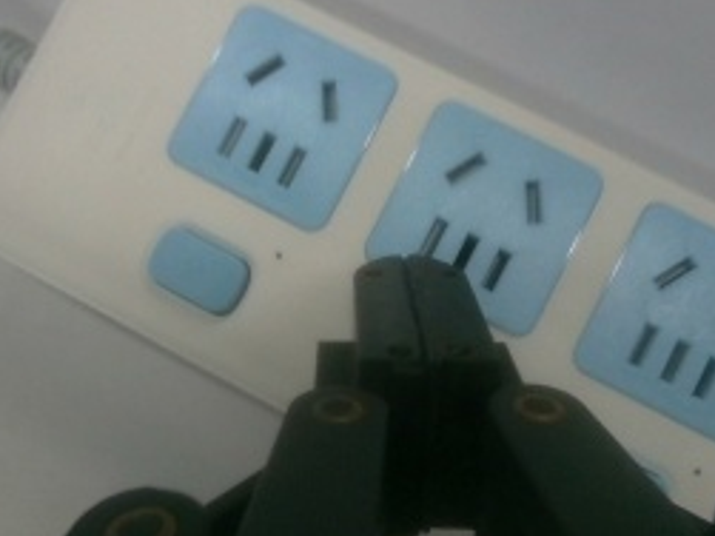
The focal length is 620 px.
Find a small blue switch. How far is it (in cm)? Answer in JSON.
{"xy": [197, 269], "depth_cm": 11.4}
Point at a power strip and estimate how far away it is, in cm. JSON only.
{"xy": [232, 152], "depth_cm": 11.6}
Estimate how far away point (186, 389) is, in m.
0.142
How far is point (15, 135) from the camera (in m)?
0.118
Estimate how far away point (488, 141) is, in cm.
11.3
